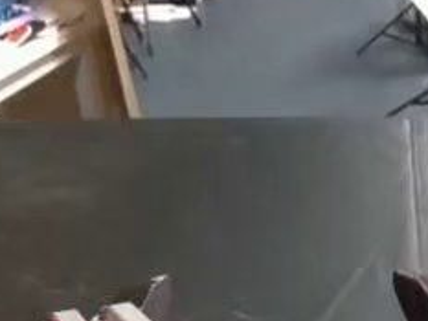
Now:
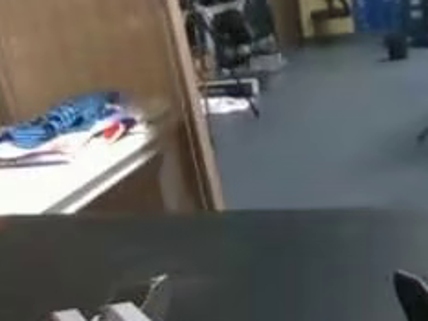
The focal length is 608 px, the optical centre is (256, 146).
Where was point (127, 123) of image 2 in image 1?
[36, 26]
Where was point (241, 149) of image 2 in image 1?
[180, 59]
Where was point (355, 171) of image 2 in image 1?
[292, 84]
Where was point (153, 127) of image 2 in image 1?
[66, 31]
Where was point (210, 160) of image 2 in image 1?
[124, 67]
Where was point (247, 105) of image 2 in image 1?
[188, 14]
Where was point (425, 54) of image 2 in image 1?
out of view
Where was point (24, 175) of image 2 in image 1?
out of view
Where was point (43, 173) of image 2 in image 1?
out of view
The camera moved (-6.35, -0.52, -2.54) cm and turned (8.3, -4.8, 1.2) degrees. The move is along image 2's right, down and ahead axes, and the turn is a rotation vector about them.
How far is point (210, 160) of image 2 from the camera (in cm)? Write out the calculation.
Same point in image 1: (124, 67)
Lens distortion: small
With the camera's turn undone = (124, 67) rotated by (-8.3, 4.8, -1.2) degrees = (177, 158)
Shift in x = 177 - 210 = -33 px
Pixels from centre = 177 - 256 = -79 px
Depth = (focal length × move right - pixels from centre × move ahead) / shift = (608 × (-6.35) - (-79) × (-2.54)) / (-33) = (-3860.8 - 200.66) / (-33) = -4061.46 / (-33) = 123.1 cm
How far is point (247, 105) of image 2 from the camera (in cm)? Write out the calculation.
Same point in image 1: (188, 14)
Lens distortion: small
With the camera's turn undone = (188, 14) rotated by (-8.3, 4.8, -1.2) degrees = (238, 105)
Shift in x = 238 - 247 = -9 px, too small to triangulate
Depth by eye ≈ 488.5 cm
